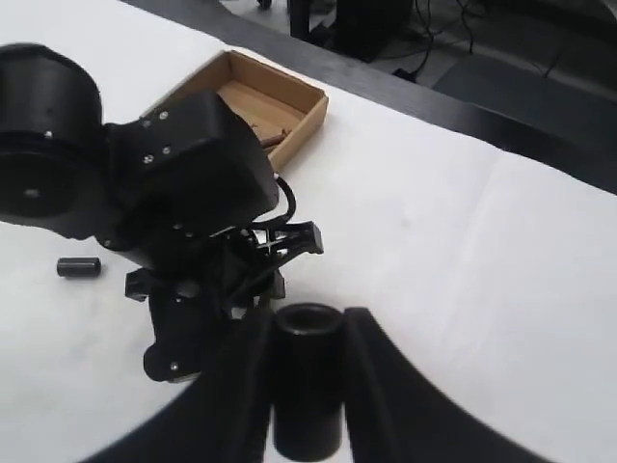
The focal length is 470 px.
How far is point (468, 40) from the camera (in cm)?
194.3
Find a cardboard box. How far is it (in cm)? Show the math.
Location: (310, 115)
Edges: (199, 69), (311, 138)
Apparent span = √((311 - 199)² + (138 - 69)²) = 132 px
Physical span ≈ 16.0 cm
Depth = focal length · physical span / apparent span = 470 · 16.0 / 132 = 57.0 cm
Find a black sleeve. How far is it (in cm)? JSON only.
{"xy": [308, 396], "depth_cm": 10.6}
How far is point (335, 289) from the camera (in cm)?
45.1
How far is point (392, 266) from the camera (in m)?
0.47
